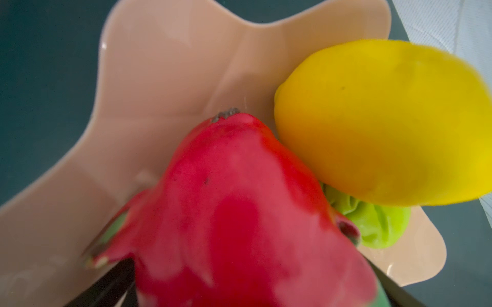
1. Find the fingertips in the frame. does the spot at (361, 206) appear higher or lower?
Higher
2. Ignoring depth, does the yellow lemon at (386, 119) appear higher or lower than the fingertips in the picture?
Higher
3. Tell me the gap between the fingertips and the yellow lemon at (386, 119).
Approximately 86 millimeters
